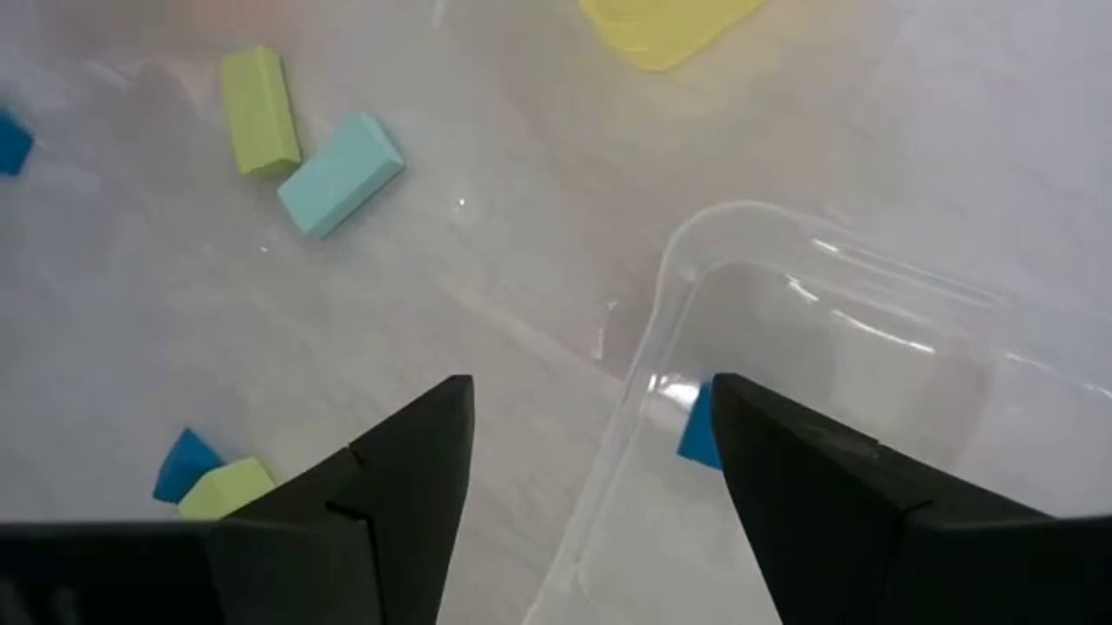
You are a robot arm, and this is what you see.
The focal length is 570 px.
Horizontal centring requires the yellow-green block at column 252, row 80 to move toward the right.
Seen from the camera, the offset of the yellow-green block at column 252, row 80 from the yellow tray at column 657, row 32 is 196mm left, 5mm down and 37mm forward.
